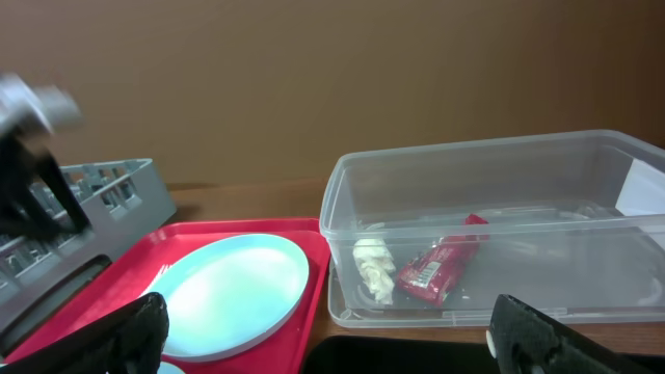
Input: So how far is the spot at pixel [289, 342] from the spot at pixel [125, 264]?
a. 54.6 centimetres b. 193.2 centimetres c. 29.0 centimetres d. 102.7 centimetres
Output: c. 29.0 centimetres
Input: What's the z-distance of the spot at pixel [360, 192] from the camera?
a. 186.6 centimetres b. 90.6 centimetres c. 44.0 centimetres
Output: c. 44.0 centimetres
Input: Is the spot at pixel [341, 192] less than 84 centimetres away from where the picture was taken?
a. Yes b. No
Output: a. Yes
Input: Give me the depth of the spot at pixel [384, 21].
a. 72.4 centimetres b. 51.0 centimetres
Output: b. 51.0 centimetres
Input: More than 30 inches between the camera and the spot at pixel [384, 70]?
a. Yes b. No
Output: b. No
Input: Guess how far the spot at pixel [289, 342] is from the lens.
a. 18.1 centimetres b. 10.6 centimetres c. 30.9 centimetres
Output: c. 30.9 centimetres
